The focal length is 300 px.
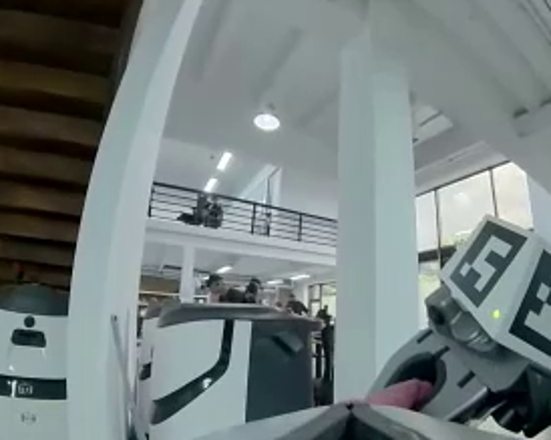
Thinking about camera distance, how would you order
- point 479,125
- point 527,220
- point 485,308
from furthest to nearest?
point 527,220, point 479,125, point 485,308

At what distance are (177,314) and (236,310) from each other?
233 mm

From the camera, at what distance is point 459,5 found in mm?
1287

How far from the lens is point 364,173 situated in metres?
1.093

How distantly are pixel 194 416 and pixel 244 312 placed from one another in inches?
18.06

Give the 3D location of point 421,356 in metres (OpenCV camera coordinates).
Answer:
(0.105, 0.101, 0.192)

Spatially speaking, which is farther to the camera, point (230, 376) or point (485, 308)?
point (230, 376)

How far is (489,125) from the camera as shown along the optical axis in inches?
72.15

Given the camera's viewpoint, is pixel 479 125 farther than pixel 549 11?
Yes

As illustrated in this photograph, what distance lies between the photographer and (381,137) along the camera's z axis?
1093 millimetres

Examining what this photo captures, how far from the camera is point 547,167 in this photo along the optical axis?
2197 mm

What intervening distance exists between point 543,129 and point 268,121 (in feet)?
16.815

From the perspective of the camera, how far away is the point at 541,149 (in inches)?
80.70

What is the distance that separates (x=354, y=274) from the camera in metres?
1.041

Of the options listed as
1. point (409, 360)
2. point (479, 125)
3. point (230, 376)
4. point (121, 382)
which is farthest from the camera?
point (479, 125)

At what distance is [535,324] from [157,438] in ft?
4.412

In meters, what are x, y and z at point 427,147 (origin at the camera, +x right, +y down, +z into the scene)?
(3.323, -1.708, 6.234)

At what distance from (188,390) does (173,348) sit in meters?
0.172

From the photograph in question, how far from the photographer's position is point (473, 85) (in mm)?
1683

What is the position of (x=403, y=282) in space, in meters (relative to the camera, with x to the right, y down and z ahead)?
(0.435, 0.212, 0.966)

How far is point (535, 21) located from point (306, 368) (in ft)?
7.294

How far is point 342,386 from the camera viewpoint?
98.2 centimetres

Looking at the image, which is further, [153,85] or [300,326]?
[300,326]
